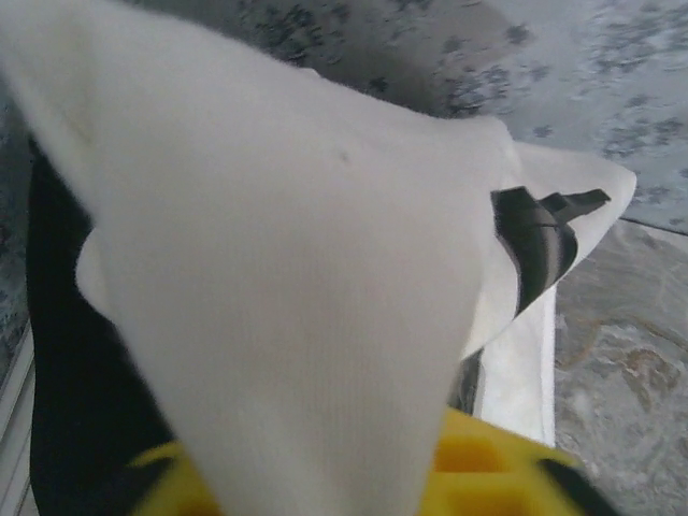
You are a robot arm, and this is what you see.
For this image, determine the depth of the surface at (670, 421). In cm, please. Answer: 33.3 centimetres from the camera.
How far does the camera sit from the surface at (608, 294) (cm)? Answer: Around 35.3 centimetres.
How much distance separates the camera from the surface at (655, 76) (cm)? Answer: It's about 22.7 centimetres away.
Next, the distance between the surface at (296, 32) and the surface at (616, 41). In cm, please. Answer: Approximately 16.9 centimetres.
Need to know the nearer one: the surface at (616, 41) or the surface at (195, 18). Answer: The nearer one is the surface at (616, 41).
